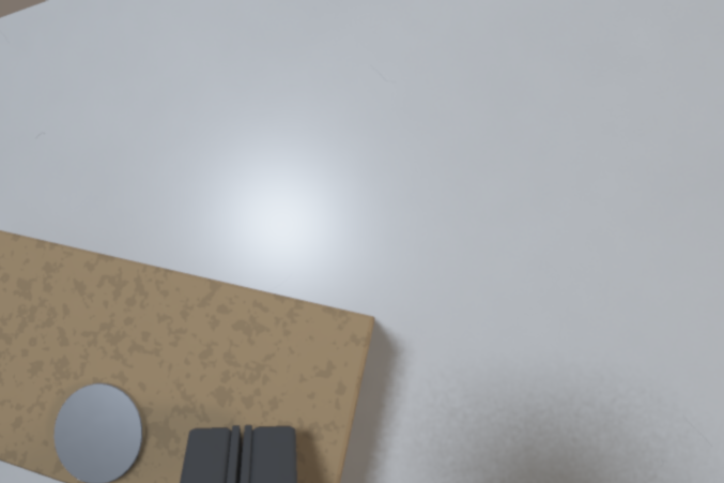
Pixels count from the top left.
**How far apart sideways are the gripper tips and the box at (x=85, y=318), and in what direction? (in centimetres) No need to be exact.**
4 centimetres to the left, more or less.

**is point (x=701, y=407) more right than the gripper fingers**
yes

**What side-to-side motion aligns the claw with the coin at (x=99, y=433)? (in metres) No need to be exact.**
Around 0.04 metres to the left.

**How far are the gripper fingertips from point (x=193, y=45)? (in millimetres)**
Looks like 133 millimetres.

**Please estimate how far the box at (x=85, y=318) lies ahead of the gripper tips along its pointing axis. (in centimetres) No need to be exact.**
3 centimetres forward.

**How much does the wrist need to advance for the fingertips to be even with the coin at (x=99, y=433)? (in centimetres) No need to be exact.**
1 centimetre more.

